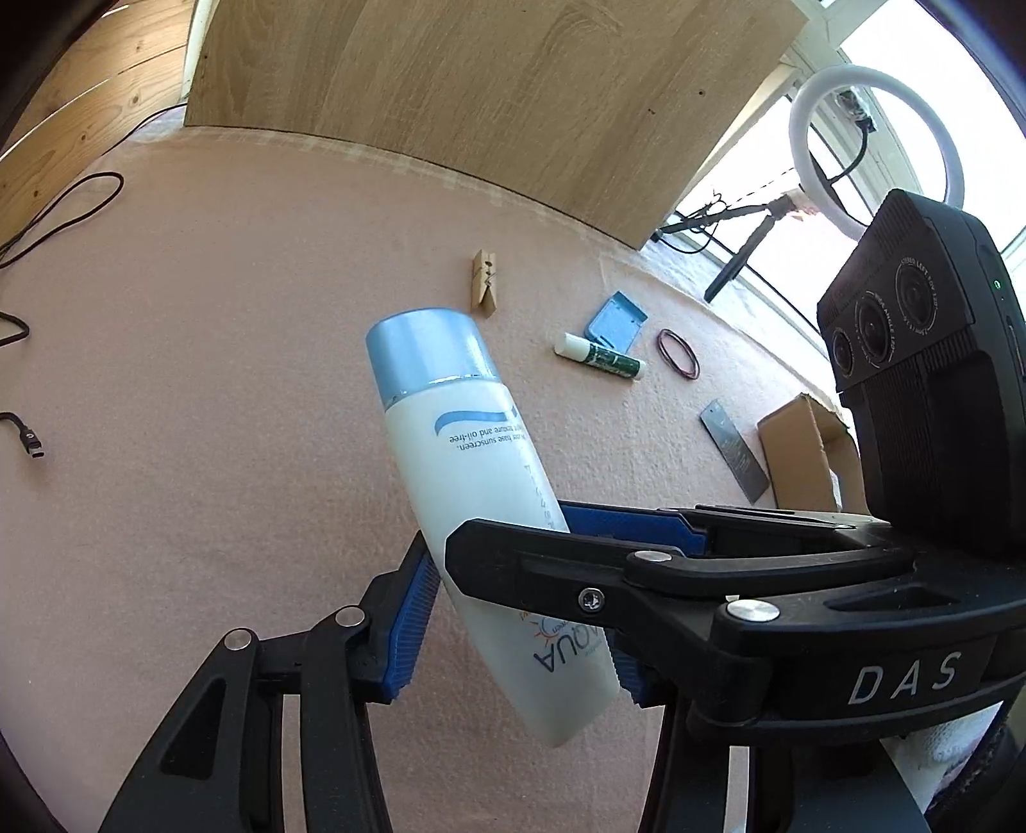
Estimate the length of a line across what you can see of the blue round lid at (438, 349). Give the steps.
Physical span ≈ 3.7 cm
Edges: (371, 367), (481, 338)
Apparent span = √((481 − 371)² + (367 − 338)²) = 114 px
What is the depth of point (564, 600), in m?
0.072
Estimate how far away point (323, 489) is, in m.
0.156
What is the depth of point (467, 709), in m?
0.140
